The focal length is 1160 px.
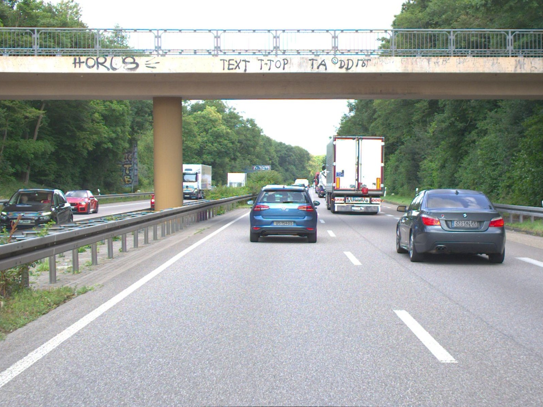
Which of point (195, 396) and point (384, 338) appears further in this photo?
point (384, 338)

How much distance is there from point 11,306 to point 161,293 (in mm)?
2541

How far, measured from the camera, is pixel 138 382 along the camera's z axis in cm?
884

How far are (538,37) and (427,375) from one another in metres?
42.1

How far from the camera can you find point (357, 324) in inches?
503

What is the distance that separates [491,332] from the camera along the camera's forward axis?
12.3 m

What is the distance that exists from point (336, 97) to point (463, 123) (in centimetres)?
3306

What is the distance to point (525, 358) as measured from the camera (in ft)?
34.1

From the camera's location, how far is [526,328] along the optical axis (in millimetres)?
12578

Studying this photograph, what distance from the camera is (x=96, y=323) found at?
1237 cm

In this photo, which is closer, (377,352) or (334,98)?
(377,352)

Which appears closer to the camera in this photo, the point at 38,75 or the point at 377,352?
the point at 377,352

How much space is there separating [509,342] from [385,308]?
3106 millimetres

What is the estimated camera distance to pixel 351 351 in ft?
34.8

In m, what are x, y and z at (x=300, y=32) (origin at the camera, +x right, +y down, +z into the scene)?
(1.04, -6.04, 41.35)

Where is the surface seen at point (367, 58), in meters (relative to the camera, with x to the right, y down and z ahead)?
(3.41, -5.11, 41.30)

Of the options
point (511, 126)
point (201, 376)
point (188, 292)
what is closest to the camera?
point (201, 376)

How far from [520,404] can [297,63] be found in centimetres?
3363

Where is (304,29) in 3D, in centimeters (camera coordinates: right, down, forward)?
(118, -616, 4137)

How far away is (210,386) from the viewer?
8721mm

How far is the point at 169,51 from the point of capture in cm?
4105

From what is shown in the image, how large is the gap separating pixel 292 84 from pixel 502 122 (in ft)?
95.8

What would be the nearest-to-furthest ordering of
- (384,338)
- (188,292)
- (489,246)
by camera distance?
(384,338) → (188,292) → (489,246)
